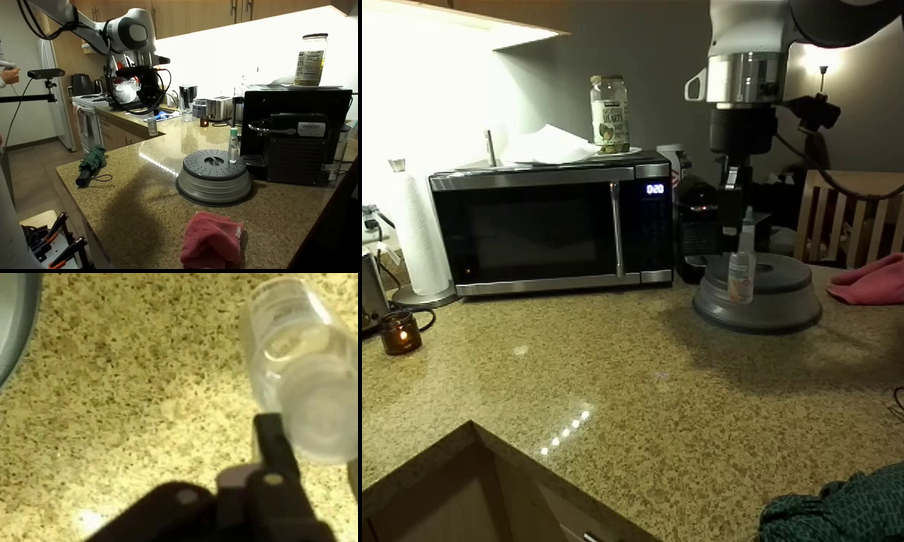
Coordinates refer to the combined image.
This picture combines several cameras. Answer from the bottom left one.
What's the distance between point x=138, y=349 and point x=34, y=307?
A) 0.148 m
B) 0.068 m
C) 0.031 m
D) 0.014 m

B)

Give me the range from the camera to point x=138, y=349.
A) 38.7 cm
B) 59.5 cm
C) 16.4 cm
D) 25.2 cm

A)

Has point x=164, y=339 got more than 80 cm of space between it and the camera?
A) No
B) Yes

A)

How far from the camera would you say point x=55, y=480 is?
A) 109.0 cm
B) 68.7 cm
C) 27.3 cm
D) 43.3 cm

D)

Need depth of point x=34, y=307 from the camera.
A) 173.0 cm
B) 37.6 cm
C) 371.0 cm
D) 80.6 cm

B)

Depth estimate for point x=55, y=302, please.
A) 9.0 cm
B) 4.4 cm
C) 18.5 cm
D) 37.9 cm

D)

